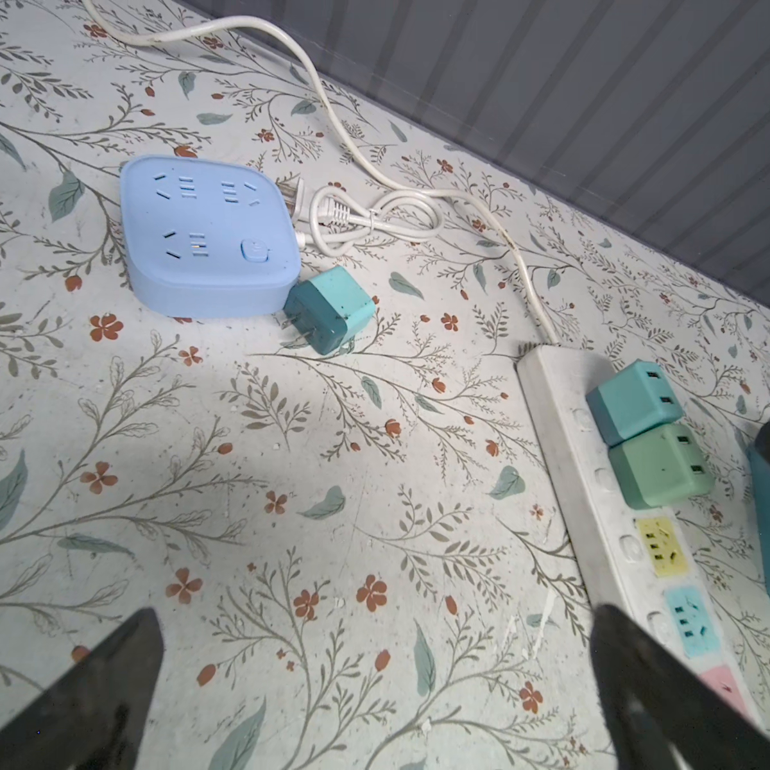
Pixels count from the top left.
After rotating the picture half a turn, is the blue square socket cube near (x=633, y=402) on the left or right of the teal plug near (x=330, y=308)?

Left

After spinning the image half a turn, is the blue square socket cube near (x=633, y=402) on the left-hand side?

Yes

